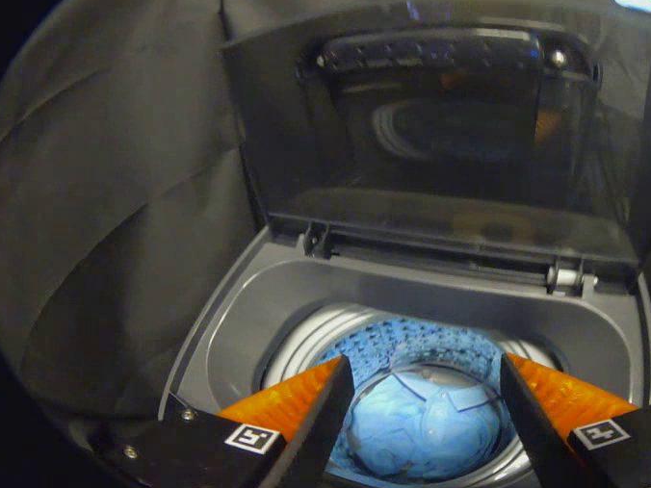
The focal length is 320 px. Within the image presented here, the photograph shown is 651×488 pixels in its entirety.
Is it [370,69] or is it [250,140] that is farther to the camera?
[250,140]

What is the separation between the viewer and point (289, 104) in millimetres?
241

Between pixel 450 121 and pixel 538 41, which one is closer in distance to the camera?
pixel 538 41

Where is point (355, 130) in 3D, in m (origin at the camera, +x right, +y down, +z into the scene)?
(0.019, -0.101, 0.232)

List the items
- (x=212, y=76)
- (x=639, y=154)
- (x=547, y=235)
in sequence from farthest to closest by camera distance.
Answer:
(x=212, y=76) → (x=547, y=235) → (x=639, y=154)

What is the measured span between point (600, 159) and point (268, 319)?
32.9 cm

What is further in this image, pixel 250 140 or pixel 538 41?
pixel 250 140

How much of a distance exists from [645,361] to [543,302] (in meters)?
0.10

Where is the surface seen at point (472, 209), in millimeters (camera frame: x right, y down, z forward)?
(116, -32, 231)

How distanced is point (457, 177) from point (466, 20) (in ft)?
0.44

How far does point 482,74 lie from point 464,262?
0.17 meters

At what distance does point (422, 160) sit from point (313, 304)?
0.20 meters

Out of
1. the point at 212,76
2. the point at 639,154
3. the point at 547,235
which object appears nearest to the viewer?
the point at 639,154

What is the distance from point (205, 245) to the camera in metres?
0.66

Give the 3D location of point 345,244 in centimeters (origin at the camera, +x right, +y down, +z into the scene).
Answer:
(1.9, 0.0, 31.1)

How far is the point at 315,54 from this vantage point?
196 millimetres

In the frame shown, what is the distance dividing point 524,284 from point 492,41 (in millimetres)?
206

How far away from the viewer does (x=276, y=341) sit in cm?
30.9

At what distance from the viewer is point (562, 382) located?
90 millimetres

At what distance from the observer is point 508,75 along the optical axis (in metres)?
0.14

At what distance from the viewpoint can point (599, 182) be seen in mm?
156

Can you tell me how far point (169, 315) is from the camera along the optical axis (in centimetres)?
60.6

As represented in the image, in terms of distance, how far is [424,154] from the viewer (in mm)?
220
